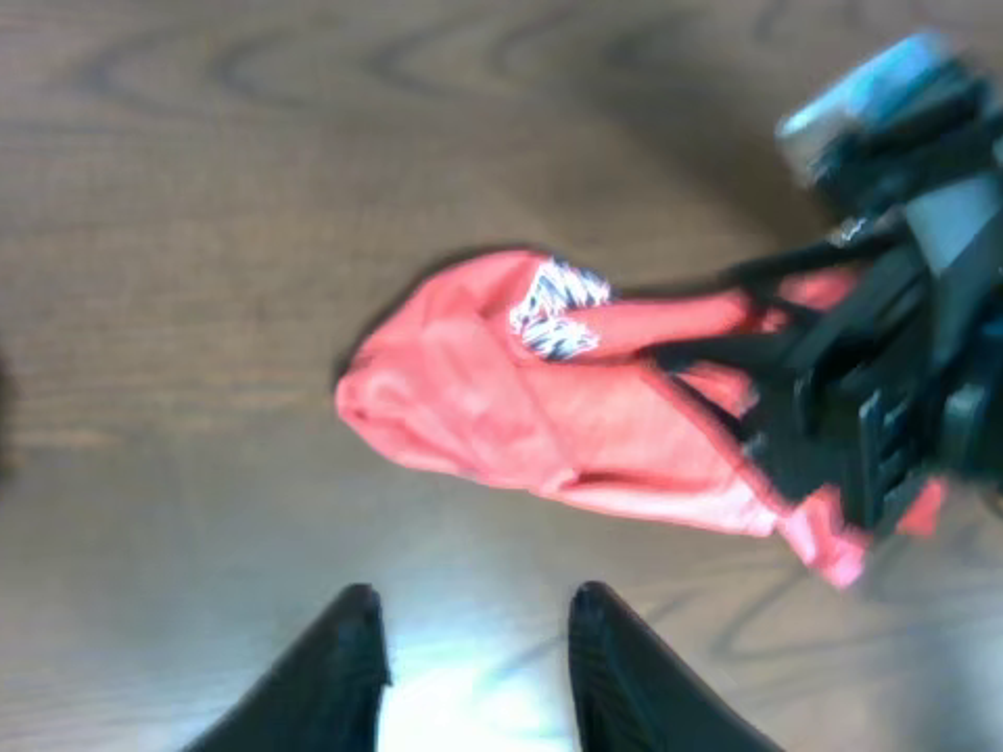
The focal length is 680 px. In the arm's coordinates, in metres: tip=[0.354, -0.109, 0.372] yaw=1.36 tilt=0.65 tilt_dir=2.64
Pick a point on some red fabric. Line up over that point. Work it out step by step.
Red fabric: pixel (577, 429)
Where the gripper would land: (353, 516)
Error right in the picture ≈ 0.156 m
Error up in the picture ≈ 0.063 m
Picture right, in the arm's axes = (cos(yaw), sin(yaw)) = (cos(1.36), sin(1.36)) = (0.209, 0.978)
Picture up, in the arm's axes = (-sin(yaw), cos(yaw)) = (-0.978, 0.209)
Move = error right * picture right + error up * picture up = 0.156 * (0.209, 0.978) + 0.063 * (-0.978, 0.209) = (-0.029, 0.166) m
Goal = tip + move = (0.354, -0.109) + (-0.029, 0.166) = (0.325, 0.057) m
Length of the move = sqrt((-0.029)^2 + 0.166^2) = 0.169 m
Lined up already (within 0.02 m)? 0.169 >= 0.02, so no
